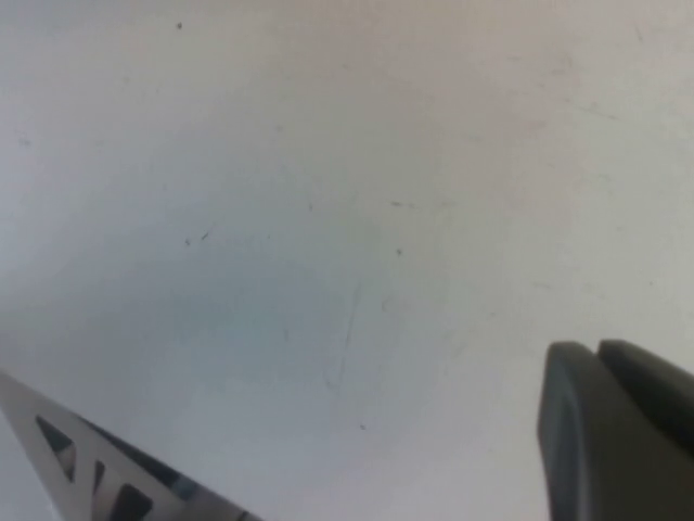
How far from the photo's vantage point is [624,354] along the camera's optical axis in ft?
0.338

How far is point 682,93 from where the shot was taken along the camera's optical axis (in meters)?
0.285

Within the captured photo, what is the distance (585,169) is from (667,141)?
35mm

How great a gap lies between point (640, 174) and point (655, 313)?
0.201 feet

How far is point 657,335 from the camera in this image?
28.8 cm

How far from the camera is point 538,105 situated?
30.5cm

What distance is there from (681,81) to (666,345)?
0.114m

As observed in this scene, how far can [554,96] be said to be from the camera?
30.3cm

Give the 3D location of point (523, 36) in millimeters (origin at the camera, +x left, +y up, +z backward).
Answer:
(-86, 108, -307)

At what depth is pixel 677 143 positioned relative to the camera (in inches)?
11.24

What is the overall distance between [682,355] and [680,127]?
0.098 m

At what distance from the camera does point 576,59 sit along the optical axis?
0.983 feet

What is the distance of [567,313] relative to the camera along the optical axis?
11.76 inches

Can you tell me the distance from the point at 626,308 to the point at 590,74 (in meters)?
0.106

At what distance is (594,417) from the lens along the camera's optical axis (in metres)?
0.071

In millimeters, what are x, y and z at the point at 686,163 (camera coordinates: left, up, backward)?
(-150, 45, -284)

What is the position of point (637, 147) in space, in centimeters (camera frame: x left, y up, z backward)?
(-13.1, 5.3, -29.1)

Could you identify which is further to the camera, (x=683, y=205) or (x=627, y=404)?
(x=683, y=205)

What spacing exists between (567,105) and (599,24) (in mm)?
38
